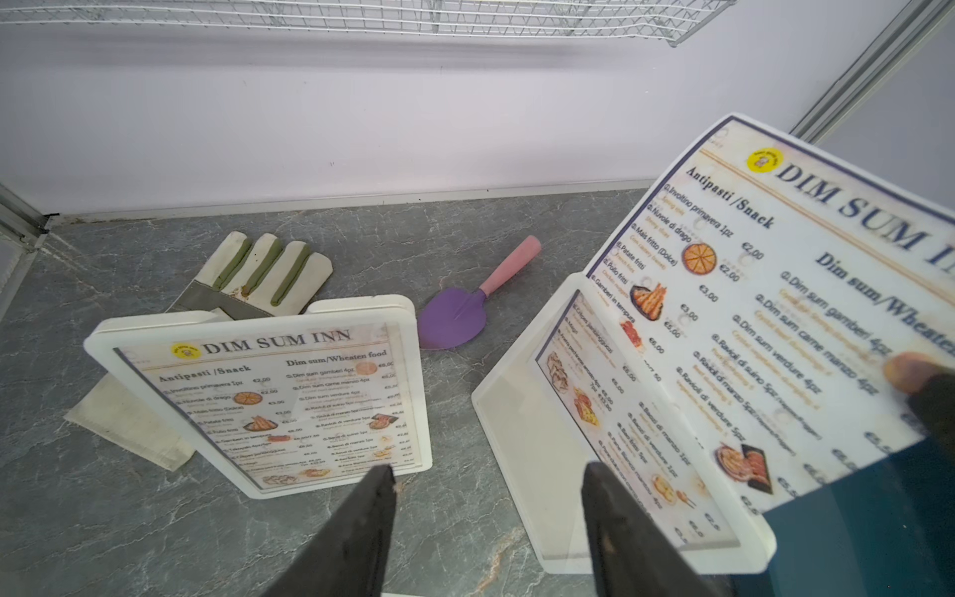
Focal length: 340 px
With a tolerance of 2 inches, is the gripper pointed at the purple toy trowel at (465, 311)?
No
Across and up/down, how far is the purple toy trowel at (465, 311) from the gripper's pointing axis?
Left 0.8 inches; down 5.0 inches
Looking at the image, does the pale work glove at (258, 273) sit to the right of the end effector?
No
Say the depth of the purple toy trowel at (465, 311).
Approximately 17.1 inches
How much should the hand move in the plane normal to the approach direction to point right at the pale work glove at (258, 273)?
Left 11.2 inches; down 3.3 inches
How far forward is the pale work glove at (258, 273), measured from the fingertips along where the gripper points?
Approximately 13.1 inches
